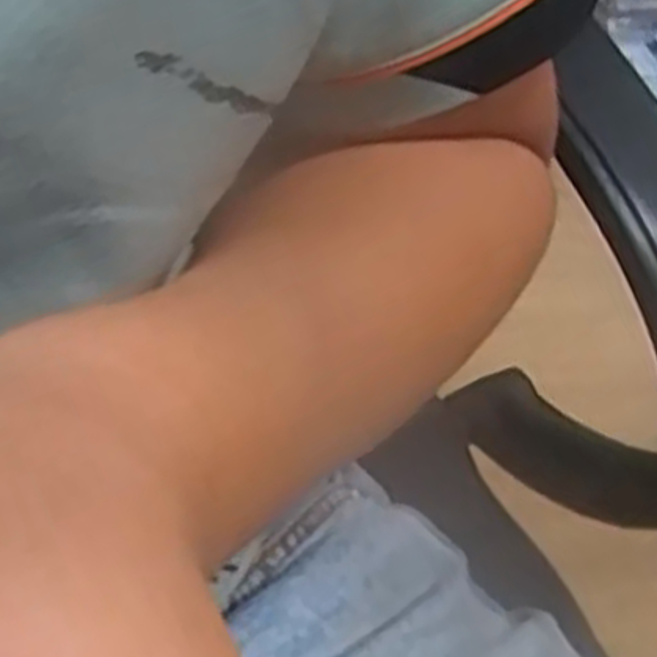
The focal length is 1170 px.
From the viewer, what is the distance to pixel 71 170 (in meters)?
0.236

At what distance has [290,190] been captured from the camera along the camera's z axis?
0.903 feet

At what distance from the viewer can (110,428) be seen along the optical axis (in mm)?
173

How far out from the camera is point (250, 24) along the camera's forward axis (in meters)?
0.241

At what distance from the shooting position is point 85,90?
0.744 feet

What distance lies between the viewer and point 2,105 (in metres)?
0.220

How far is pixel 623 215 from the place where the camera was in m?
0.457

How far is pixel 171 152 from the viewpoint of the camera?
24.8cm

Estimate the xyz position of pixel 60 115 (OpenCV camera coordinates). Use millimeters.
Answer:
(-48, -39, 226)

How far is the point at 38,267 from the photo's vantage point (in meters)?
0.259
